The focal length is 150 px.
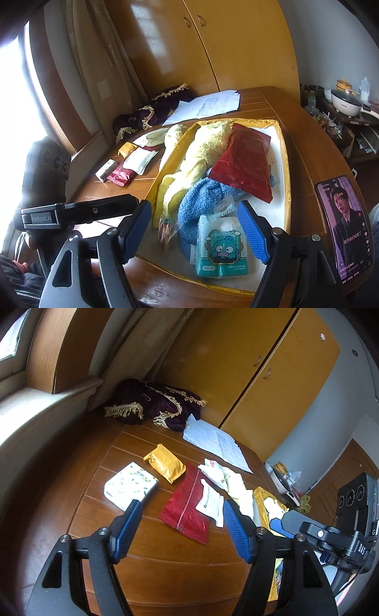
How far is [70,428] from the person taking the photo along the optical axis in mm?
240

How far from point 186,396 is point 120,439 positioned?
1.176ft

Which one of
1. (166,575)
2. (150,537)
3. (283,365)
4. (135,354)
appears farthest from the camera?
(283,365)

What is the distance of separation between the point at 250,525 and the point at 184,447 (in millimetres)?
341

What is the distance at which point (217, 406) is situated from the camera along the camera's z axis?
0.655m

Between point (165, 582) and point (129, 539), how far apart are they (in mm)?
120

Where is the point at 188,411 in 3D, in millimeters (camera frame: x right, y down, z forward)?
(25, -210, 562)

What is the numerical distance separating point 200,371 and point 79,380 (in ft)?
1.677

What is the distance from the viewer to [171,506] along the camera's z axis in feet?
0.709

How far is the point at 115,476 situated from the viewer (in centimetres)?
19.9

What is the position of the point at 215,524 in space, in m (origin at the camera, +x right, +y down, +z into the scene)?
(0.063, 0.116, 0.253)

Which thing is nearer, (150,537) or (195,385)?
(150,537)

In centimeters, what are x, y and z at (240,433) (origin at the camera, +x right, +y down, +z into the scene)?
(31.5, -15.8, 73.5)

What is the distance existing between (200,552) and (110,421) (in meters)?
0.344

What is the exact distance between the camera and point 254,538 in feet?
0.220

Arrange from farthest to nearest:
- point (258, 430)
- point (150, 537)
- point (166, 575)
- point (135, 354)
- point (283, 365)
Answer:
1. point (258, 430)
2. point (283, 365)
3. point (135, 354)
4. point (150, 537)
5. point (166, 575)

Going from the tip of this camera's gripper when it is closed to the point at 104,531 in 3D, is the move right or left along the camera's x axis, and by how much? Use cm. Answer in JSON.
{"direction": "left", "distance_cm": 4.6}

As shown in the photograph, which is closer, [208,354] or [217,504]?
[217,504]

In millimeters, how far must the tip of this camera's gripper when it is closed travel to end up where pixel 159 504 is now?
110

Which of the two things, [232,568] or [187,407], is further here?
[187,407]

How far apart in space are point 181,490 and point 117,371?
315 mm

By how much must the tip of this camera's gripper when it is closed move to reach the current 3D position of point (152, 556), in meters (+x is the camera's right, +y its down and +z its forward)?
(-0.038, 0.088, 0.029)

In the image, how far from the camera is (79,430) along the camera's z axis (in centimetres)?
25.1

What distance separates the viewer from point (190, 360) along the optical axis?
0.512 m

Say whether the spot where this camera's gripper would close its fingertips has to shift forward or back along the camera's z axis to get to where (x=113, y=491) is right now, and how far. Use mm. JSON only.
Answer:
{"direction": "forward", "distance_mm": 48}

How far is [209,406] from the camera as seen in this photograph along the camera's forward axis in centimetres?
65.2

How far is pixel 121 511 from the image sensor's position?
187 millimetres
